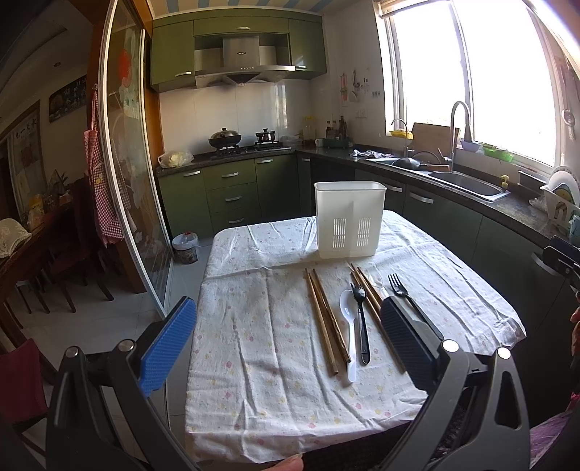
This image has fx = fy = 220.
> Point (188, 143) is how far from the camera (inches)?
I'd say 81 in.
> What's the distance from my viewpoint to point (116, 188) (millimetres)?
I'd estimate 822 mm.
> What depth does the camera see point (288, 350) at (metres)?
Around 0.29 m.
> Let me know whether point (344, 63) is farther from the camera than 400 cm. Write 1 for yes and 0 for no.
0
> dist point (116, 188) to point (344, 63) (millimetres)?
Close to 2185 mm.
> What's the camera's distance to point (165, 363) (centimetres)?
I'd estimate 7 cm.
